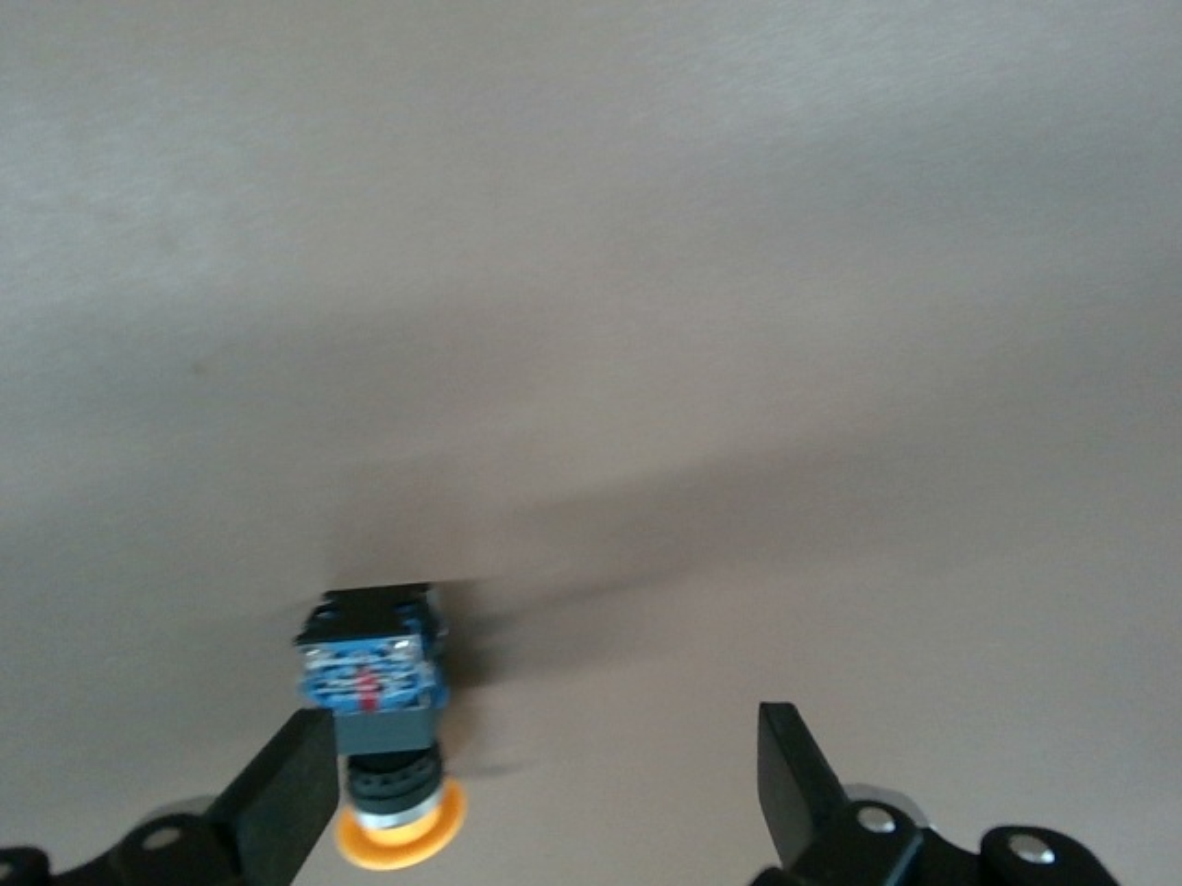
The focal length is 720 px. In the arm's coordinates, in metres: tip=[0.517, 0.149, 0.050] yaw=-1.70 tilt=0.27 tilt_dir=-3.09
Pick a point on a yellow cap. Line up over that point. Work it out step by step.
Yellow cap: at (392, 848)
Where the gripper would land: (552, 584)
Error right in the picture ≈ -0.050 m
Error up in the picture ≈ -0.070 m
Picture right, in the arm's axes = (cos(yaw), sin(yaw)) = (cos(-1.70), sin(-1.70)) = (-0.129, -0.992)
Picture up, in the arm's axes = (-sin(yaw), cos(yaw)) = (0.992, -0.129)
Move = error right * picture right + error up * picture up = -0.050 * (-0.129, -0.992) + (-0.070) * (0.992, -0.129) = (-0.063, 0.059) m
New position = tip + move = (0.517, 0.149) + (-0.063, 0.059) = (0.454, 0.208) m
Distance to move = sqrt((-0.063)^2 + 0.059^2) = 0.086 m
Lined up already (within 0.02 m)? 0.086 >= 0.02, so no
